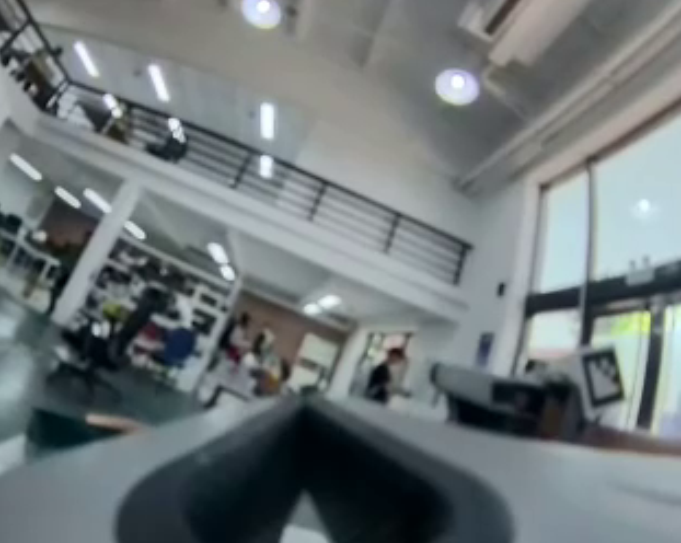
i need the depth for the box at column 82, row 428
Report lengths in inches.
21.0 in
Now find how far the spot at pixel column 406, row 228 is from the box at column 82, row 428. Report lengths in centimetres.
481.6 cm
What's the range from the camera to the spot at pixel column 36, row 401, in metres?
1.629 m
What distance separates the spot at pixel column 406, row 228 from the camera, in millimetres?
5000 mm
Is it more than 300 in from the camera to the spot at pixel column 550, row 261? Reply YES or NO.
NO
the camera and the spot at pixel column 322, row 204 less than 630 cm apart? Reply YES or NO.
YES
